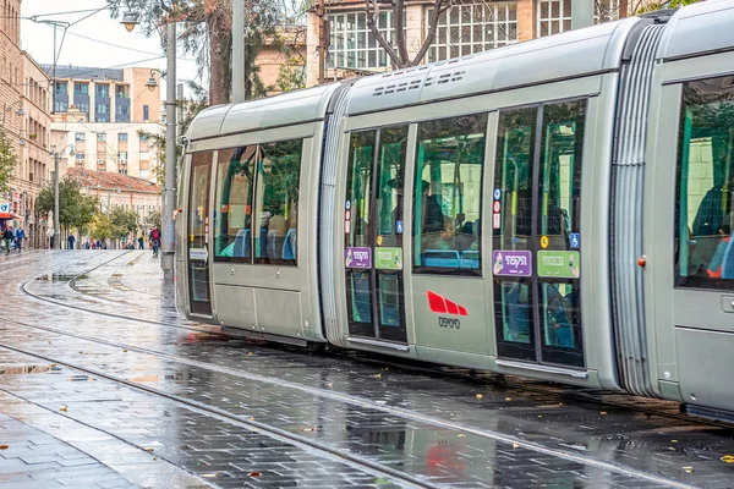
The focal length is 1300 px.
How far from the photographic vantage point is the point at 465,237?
11852 millimetres

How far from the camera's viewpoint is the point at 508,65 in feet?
38.2

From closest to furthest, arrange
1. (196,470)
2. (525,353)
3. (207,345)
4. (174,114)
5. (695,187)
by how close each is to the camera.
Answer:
(196,470), (695,187), (525,353), (207,345), (174,114)

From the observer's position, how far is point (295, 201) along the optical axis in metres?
15.1

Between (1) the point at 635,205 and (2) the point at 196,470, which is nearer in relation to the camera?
(2) the point at 196,470

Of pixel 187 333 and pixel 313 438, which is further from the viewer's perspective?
pixel 187 333

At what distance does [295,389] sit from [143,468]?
4411 millimetres

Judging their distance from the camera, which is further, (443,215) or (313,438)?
(443,215)

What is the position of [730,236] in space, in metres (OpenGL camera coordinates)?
(2.51, 0.05, -8.92)

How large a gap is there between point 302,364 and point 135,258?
53221mm

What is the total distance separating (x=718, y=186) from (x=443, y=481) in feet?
10.1

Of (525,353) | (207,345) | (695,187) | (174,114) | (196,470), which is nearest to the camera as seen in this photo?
(196,470)

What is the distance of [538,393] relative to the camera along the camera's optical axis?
12094 millimetres

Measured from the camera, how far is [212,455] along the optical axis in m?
8.39

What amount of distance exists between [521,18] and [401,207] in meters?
35.9

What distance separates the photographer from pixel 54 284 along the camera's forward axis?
35.0 metres

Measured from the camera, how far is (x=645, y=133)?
32.2 feet

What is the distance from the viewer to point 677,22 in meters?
9.77

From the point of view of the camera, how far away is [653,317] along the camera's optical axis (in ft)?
31.5

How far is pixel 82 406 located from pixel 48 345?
6067 millimetres

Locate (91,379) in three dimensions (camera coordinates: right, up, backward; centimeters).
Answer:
(-270, -132, -1269)

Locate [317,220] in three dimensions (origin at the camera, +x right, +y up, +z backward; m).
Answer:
(-0.56, 0.27, -14.66)

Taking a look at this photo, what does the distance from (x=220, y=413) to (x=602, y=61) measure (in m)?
4.16
